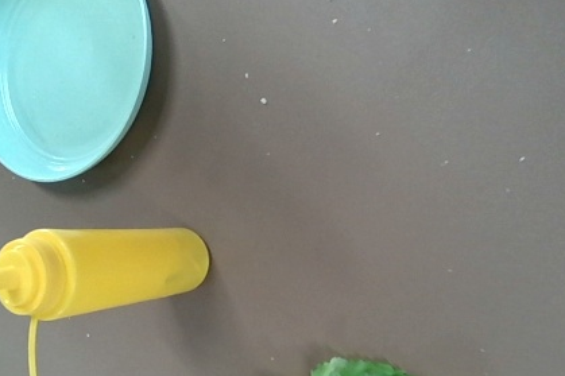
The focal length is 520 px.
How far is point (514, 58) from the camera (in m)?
0.282
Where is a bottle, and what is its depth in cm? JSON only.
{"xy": [53, 272], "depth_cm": 25.7}
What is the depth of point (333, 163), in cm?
33.1
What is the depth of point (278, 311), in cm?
35.8
